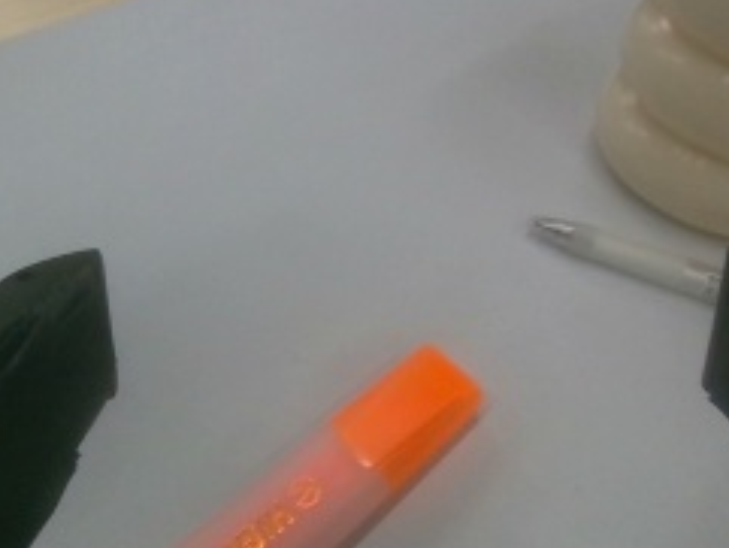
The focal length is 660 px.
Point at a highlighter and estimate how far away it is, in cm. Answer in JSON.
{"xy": [355, 473], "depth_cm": 16.5}
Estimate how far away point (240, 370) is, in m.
0.20
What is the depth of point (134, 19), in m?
0.33
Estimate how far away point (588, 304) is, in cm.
22.0
